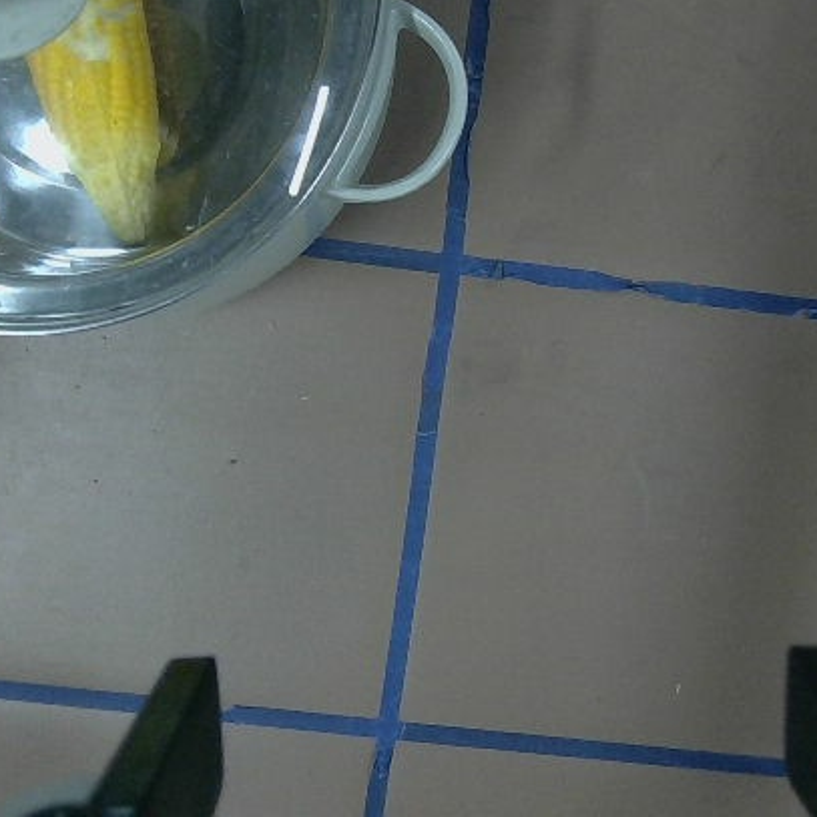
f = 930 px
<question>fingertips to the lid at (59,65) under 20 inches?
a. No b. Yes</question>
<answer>b</answer>
